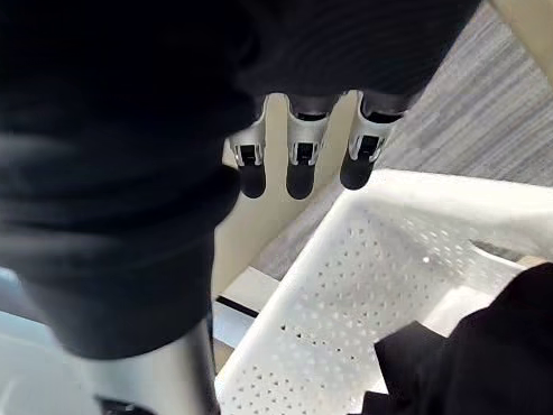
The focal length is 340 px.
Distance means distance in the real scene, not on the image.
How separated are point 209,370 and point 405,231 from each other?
23.0cm

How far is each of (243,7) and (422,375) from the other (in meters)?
0.226

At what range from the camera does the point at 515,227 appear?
0.165m

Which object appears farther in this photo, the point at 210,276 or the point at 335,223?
the point at 335,223

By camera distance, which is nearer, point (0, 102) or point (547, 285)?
point (0, 102)

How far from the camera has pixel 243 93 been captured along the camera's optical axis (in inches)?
2.33

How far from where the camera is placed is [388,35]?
0.064 meters

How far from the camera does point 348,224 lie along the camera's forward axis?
0.838 feet

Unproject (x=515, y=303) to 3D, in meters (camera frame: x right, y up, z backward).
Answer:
(0.137, -0.055, -0.184)

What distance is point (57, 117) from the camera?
4.3 centimetres

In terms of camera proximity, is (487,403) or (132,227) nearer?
(132,227)

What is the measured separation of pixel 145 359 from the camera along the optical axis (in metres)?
0.061

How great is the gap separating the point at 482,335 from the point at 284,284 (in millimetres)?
130

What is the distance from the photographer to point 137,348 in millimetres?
60

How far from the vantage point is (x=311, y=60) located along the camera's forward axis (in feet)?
0.211

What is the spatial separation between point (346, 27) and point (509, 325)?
19.0 cm

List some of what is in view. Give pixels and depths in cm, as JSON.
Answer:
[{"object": "clothes", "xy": [498, 400], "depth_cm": 15.7}]

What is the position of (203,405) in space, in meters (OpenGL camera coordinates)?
(-0.016, -0.044, -0.072)
